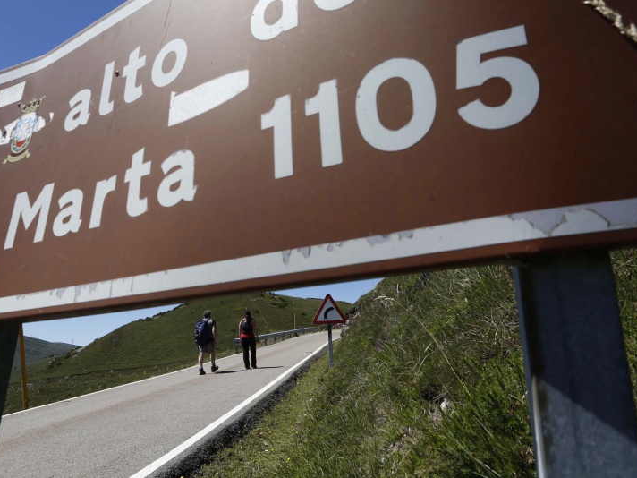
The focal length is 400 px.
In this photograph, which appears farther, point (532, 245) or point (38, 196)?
point (38, 196)

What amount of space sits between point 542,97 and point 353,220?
0.40 meters

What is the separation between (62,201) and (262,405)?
5.99 meters

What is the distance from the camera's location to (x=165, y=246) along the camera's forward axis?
1058 millimetres

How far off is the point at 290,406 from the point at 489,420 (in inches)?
207

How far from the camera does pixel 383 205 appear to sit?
2.57 ft

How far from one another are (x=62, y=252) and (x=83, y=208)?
16cm

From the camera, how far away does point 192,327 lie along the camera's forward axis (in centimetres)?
6850

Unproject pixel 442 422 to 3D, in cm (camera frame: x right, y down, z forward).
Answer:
(66, 97, 210)

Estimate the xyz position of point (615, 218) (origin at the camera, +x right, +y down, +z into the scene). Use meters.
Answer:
(0.46, -0.03, 0.61)

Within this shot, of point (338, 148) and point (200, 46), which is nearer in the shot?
point (338, 148)

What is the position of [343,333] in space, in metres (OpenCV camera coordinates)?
(0.90, 3.44, 14.43)

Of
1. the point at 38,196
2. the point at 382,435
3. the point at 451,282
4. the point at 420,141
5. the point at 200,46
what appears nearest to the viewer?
the point at 420,141

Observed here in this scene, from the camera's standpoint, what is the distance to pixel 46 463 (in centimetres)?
449

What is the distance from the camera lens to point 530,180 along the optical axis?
675 millimetres

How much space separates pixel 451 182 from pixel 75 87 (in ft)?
4.98

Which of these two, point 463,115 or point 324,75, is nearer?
point 463,115

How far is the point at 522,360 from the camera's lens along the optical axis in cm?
212

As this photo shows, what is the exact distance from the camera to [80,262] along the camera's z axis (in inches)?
48.0

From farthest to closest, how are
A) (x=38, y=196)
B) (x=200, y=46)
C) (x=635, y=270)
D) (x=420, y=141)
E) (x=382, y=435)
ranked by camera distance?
1. (x=382, y=435)
2. (x=635, y=270)
3. (x=38, y=196)
4. (x=200, y=46)
5. (x=420, y=141)

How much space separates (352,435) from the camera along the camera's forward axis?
302cm

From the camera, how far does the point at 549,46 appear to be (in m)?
0.72

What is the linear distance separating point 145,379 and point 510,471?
1378 cm
